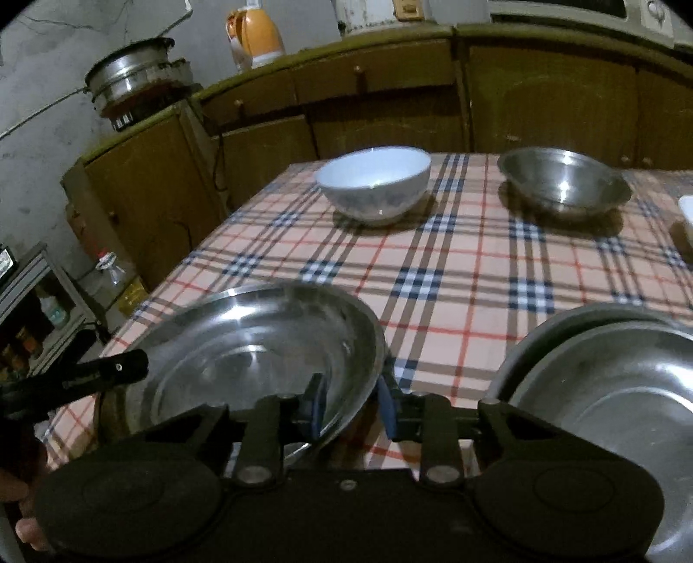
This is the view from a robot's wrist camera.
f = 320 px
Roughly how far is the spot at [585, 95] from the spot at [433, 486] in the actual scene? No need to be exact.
0.70 metres

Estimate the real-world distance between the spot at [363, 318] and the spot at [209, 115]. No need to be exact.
0.91 metres

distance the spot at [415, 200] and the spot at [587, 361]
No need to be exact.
0.23 metres

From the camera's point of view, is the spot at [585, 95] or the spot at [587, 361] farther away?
the spot at [585, 95]

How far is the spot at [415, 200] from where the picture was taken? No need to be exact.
0.32 metres

